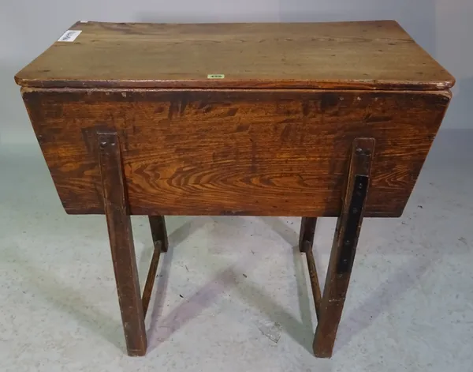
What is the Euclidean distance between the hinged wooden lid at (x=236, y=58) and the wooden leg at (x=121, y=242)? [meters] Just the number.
0.52

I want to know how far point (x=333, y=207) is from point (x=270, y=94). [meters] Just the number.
0.35

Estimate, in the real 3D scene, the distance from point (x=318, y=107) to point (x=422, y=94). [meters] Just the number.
0.23

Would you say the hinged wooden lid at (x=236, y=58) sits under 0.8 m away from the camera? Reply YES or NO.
NO.

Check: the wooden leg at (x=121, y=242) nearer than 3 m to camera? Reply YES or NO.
YES.

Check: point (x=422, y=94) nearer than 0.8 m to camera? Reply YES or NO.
NO.

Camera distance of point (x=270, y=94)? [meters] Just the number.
1.69

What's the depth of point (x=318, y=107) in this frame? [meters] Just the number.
1.70

